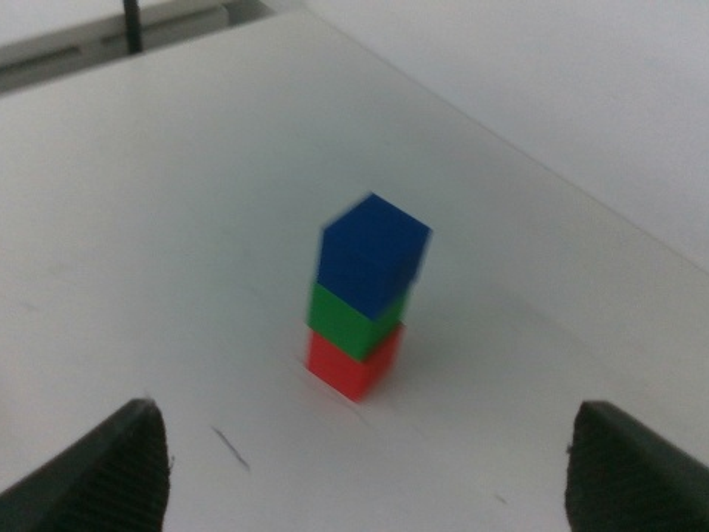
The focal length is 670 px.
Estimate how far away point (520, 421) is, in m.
0.50
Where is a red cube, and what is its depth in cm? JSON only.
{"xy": [352, 376], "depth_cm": 47.9}
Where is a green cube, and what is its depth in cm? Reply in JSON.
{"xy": [355, 333], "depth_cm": 44.8}
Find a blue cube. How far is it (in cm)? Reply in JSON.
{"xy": [374, 241], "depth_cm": 41.2}
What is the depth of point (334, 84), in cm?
79.6
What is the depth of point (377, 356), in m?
0.48
